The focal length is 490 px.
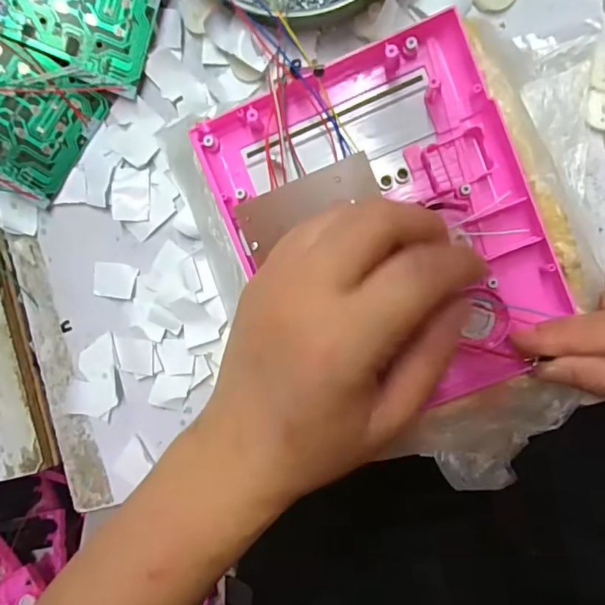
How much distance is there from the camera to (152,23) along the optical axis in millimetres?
279

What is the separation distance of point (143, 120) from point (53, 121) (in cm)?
5.0

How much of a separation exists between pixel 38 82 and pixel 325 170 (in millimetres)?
173

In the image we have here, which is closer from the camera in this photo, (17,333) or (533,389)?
(533,389)

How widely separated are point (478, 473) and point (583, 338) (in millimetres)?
79

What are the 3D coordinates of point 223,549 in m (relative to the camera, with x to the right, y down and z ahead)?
(-0.031, 0.097, 0.191)

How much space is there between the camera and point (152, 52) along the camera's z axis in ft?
0.928

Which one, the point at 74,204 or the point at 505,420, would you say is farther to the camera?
the point at 74,204

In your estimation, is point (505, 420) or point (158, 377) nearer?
point (505, 420)

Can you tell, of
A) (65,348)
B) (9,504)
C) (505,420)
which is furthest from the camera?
(9,504)

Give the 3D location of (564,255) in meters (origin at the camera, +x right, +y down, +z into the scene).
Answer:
(0.117, -0.021, 0.216)

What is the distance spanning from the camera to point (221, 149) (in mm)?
244

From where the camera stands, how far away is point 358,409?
172 mm

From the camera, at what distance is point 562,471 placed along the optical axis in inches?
11.09

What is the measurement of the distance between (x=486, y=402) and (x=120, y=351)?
20.7 centimetres

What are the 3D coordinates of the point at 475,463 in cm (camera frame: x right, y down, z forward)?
(8.2, 7.7, 22.9)

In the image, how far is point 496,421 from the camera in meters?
0.228

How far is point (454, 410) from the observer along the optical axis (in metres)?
0.233

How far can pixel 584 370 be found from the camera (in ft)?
0.666

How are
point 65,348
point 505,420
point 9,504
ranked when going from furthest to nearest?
1. point 9,504
2. point 65,348
3. point 505,420

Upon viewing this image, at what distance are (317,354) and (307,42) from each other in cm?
19.4

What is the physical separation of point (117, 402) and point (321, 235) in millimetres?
192

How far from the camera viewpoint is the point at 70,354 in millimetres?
305
